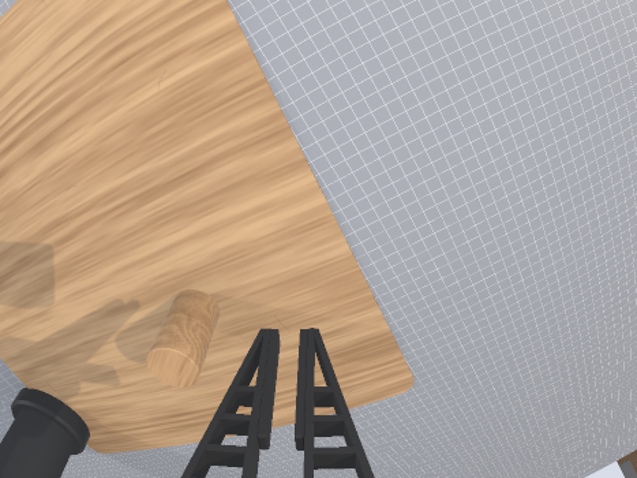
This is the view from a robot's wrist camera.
[request] Fingertips to point (x=10, y=357): how far (cm)? Roughly is fine. Spell it out.
[reply] Thirty-six centimetres
[request] Fingertips to the cylinder: how far (cm)? Roughly is fine. Spell it out.
[reply] Thirteen centimetres
[request] Fingertips to point (x=285, y=118): how far (cm)? Roughly is fine. Spell it out.
[reply] Thirteen centimetres
[request] Fingertips to point (x=476, y=264): how far (cm)? Roughly is fine. Spell it out.
[reply] Seventeen centimetres
